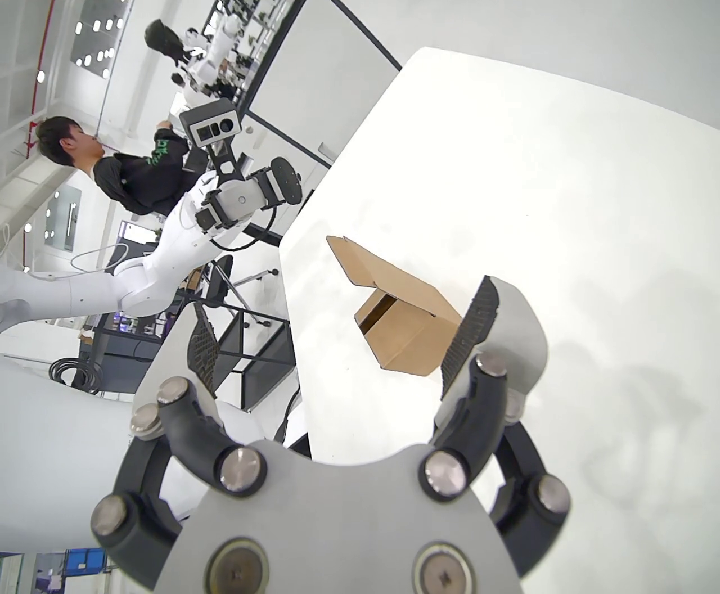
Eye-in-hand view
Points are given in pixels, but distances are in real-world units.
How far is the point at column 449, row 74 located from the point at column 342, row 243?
About 16.8 inches.
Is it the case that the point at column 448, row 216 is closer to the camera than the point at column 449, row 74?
Yes.
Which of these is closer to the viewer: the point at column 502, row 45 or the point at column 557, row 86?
The point at column 557, row 86.
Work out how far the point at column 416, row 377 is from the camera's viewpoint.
About 13.1 inches.
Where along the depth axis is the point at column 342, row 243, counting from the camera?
About 9.4 inches.
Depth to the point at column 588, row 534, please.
About 6.9 inches.
